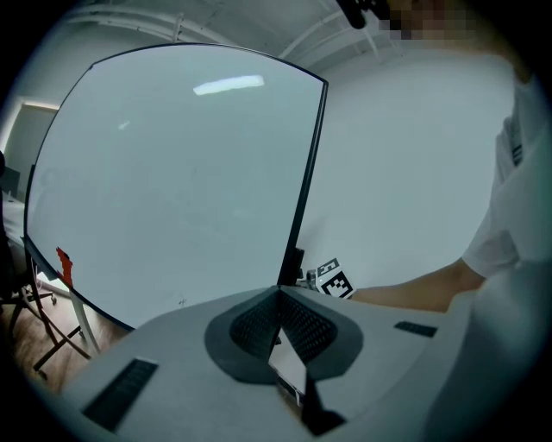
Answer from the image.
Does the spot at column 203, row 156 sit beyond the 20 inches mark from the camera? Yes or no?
no
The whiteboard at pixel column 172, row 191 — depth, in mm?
I'd estimate 270 millimeters.
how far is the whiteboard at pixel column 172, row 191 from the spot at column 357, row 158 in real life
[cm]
Straight line: 99.2 centimeters.
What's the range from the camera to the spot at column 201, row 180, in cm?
Close to 29.1 centimeters.
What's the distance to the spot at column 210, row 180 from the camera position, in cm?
About 29.3 centimeters.
